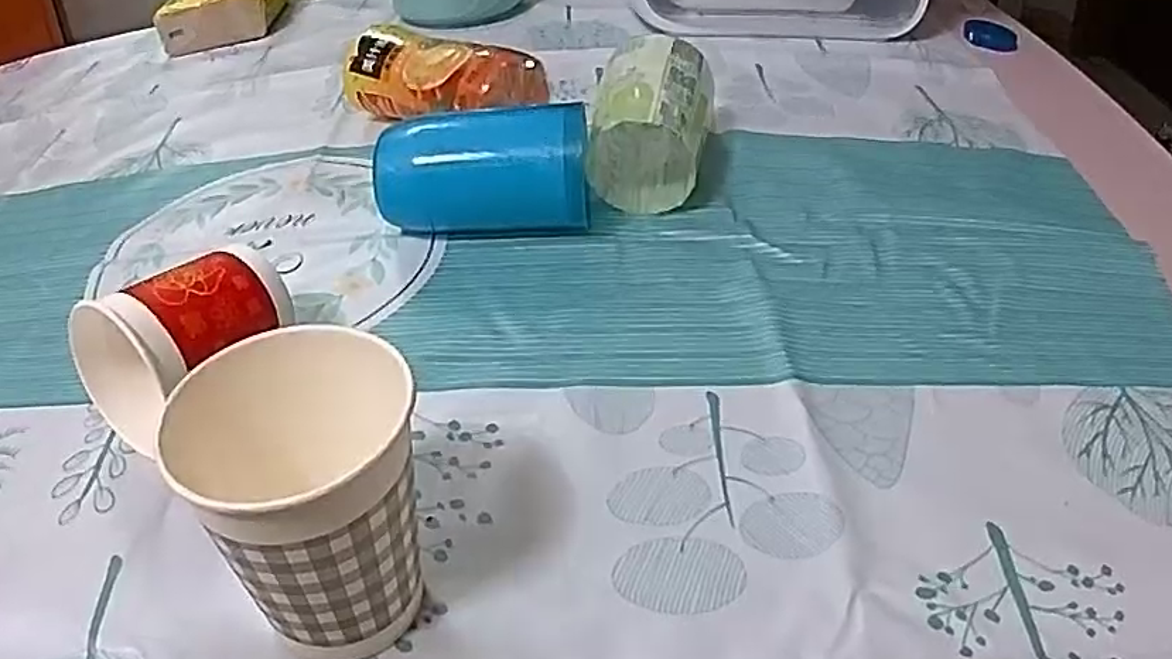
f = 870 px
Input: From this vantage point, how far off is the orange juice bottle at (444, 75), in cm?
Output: about 45.7 cm
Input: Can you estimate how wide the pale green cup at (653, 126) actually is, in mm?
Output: about 60 mm
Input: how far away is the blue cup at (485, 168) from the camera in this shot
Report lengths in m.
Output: about 0.389 m
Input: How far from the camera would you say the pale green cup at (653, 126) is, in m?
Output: about 0.396 m
